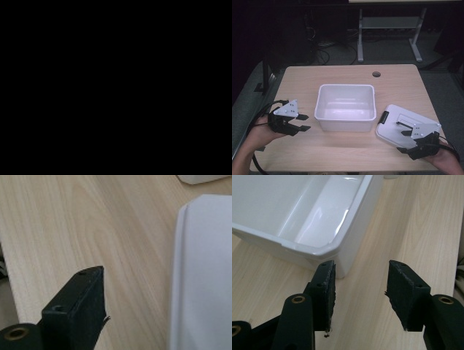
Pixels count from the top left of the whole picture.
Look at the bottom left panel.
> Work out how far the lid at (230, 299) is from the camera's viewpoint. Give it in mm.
143 mm
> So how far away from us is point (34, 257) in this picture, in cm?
19.6 cm
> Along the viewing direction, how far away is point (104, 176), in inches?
8.9 in
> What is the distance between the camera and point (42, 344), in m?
0.065 m
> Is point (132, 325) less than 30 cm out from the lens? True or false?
true
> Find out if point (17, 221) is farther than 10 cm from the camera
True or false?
true
